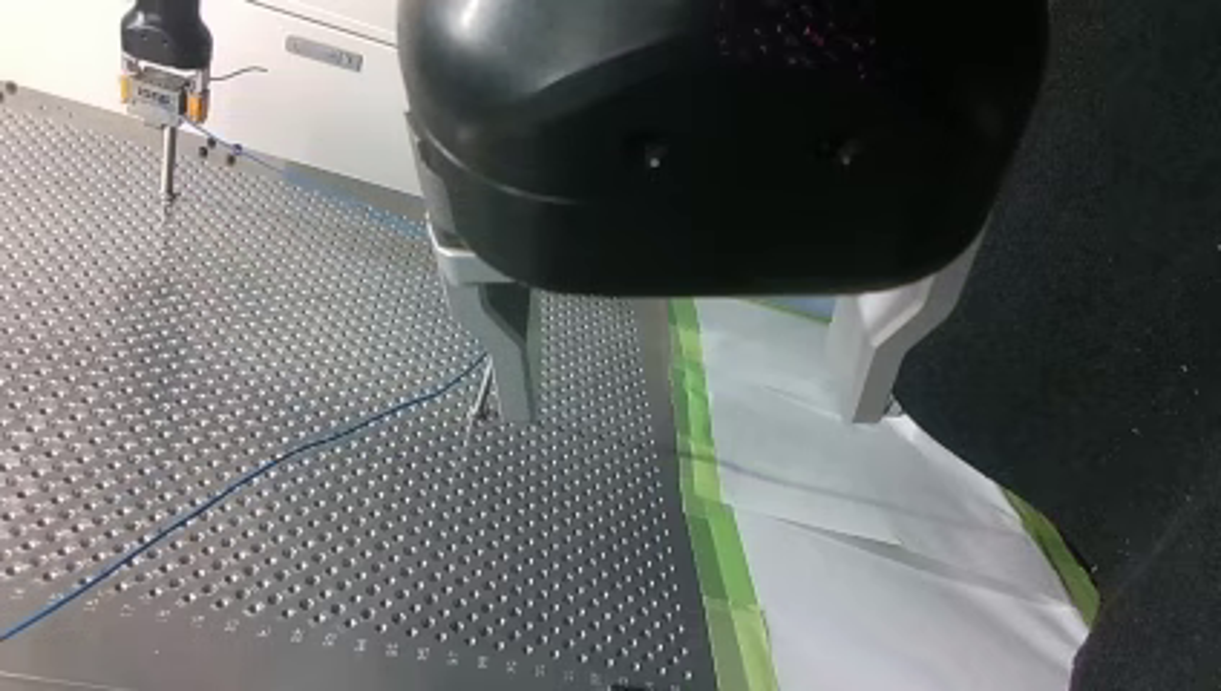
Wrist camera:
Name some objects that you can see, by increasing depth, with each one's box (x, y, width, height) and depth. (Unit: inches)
1. green tape: [671, 299, 107, 392], 27.0 in
2. white paper sheet: [697, 299, 389, 392], 32.6 in
3. green tape: [1005, 489, 95, 139], 38.0 in
4. white metal cabinet: [0, 0, 420, 193], 57.7 in

